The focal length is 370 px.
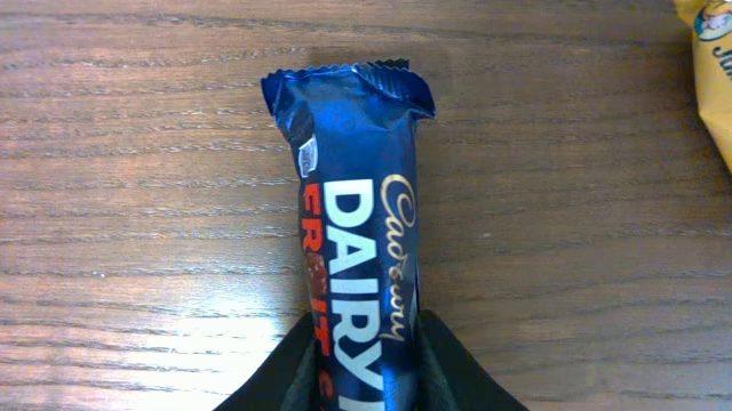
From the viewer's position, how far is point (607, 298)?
0.10 meters

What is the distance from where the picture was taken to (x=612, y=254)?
0.10 meters

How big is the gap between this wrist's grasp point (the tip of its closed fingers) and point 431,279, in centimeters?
2.4

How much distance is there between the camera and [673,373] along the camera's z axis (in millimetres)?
96

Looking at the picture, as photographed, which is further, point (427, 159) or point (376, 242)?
point (427, 159)

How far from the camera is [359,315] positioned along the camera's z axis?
73mm

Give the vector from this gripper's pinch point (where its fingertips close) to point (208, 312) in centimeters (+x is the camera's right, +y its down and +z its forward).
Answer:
(-4.1, -0.6, 0.5)

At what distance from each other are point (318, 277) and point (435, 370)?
2.8 centimetres

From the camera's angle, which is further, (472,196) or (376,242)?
(472,196)

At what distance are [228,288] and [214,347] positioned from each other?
0.02m

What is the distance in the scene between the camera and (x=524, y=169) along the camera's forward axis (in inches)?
3.78

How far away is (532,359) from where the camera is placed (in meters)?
0.10

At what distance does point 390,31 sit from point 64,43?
0.286 ft

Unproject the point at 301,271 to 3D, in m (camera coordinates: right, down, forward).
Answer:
(-0.016, 0.018, 0.098)

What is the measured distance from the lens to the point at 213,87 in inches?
3.85

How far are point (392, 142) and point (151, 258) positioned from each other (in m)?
0.07

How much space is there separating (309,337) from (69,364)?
2.93 inches

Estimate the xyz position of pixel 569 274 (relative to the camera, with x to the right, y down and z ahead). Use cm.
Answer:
(5.4, 1.9, 9.6)

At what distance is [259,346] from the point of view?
100mm

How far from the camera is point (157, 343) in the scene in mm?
100

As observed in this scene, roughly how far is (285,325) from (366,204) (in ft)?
0.15

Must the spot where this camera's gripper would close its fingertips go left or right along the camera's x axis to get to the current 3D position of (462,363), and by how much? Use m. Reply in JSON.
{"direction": "right", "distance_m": 0.018}

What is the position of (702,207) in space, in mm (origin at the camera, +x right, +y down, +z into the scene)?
(88, 1, 95)
